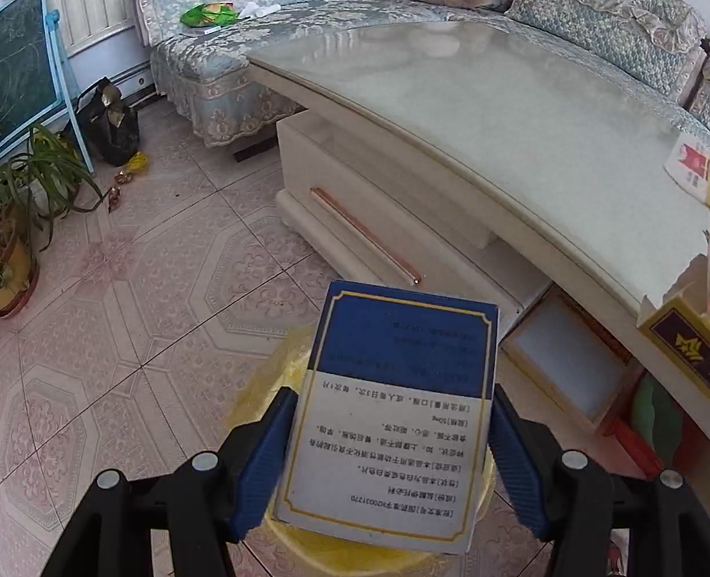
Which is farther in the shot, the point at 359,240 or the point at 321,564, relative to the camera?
the point at 359,240

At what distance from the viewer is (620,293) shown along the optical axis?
0.227 m

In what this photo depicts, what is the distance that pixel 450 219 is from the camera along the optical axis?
1.579ft

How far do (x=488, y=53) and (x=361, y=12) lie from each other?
0.704 meters

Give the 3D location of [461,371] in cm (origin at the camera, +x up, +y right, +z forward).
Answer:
(-2.7, 3.4, 10.7)

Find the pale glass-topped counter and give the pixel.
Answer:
(509, 104)

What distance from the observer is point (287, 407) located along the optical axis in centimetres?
10.6

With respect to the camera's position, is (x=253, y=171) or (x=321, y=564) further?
(x=253, y=171)

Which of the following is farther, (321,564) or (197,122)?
(197,122)

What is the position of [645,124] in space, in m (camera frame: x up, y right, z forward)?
(0.322, 0.537, 0.447)

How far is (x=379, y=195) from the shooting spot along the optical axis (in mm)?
534

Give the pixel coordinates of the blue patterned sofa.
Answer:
[613, 17]

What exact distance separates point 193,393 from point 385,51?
0.736 m

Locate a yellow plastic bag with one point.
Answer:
[290,368]

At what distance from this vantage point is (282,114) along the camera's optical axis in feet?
3.192

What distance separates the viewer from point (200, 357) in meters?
0.696

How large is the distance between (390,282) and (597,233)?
16.12 inches

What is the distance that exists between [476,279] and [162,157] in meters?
1.248

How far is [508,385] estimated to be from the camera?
1.776ft

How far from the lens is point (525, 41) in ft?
2.242
